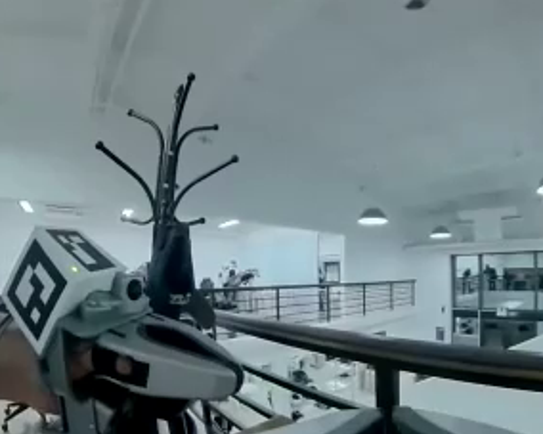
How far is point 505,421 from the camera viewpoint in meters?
1.237

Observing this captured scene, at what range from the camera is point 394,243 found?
6.652 metres

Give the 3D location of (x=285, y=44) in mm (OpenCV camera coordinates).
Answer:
(50, -1856, 3092)

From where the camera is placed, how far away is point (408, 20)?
2396 millimetres

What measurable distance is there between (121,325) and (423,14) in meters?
3.212

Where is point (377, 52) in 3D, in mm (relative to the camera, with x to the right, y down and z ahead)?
(1009, -1832, 2891)

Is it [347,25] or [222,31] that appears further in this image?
[222,31]

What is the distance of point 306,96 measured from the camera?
3859mm

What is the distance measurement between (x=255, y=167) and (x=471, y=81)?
142.33 inches

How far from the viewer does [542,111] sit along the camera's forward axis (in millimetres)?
2718

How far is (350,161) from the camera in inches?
206.38

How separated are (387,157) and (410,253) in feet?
9.565

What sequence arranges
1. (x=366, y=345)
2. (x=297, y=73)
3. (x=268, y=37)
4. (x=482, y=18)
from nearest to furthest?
(x=366, y=345) → (x=482, y=18) → (x=268, y=37) → (x=297, y=73)

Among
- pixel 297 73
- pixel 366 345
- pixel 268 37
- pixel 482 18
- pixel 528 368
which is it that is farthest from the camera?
pixel 297 73

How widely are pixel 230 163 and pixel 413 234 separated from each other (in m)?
6.703

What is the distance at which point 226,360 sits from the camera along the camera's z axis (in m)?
0.214

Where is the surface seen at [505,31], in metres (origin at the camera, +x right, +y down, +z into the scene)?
(2.044, -1.980, 2.041)

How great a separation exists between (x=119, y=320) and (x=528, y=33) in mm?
3578

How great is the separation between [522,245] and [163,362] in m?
7.388

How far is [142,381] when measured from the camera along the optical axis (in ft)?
0.632

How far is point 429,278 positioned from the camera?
20.501ft

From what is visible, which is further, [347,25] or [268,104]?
[268,104]

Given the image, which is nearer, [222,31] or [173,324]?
[173,324]
